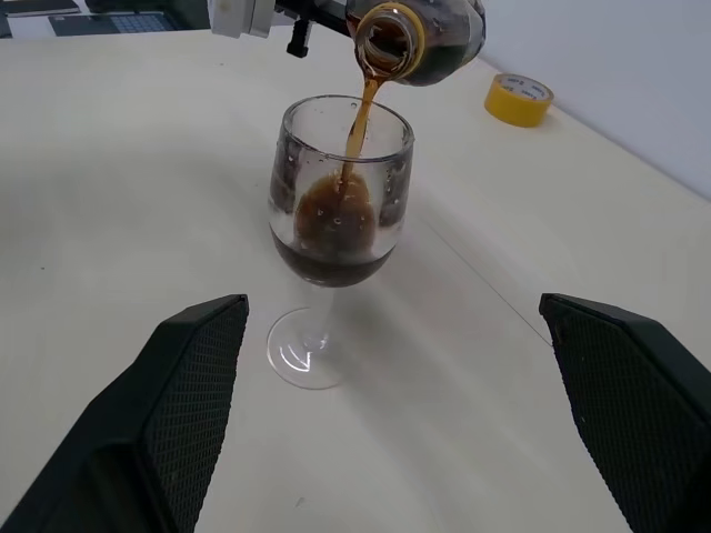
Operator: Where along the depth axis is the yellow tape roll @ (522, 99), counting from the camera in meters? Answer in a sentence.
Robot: In this image, the depth of the yellow tape roll @ (522, 99) is roughly 0.589 metres.
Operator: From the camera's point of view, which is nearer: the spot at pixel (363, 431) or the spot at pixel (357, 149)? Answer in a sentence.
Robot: Between the spot at pixel (363, 431) and the spot at pixel (357, 149), the lens is nearest to the spot at pixel (357, 149).
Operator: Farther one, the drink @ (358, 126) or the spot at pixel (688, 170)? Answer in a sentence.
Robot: Looking at the drink @ (358, 126) and the spot at pixel (688, 170), the one further back is the spot at pixel (688, 170).
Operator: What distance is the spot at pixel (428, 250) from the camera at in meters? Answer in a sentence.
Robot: The spot at pixel (428, 250) is at a depth of 0.412 metres.
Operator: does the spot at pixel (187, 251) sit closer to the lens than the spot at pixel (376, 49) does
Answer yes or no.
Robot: no
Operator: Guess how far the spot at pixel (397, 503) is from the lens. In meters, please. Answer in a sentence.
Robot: In this image, the depth of the spot at pixel (397, 503) is roughly 0.258 metres.
